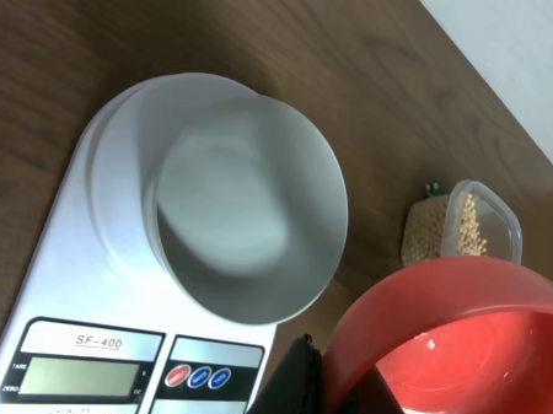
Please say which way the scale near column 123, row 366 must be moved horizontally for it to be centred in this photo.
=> right
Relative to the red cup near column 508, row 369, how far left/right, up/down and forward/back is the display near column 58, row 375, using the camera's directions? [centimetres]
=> 18.0 centimeters to the left, 3.9 centimeters down and 9.5 centimeters forward
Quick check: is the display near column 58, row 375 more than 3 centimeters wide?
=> no
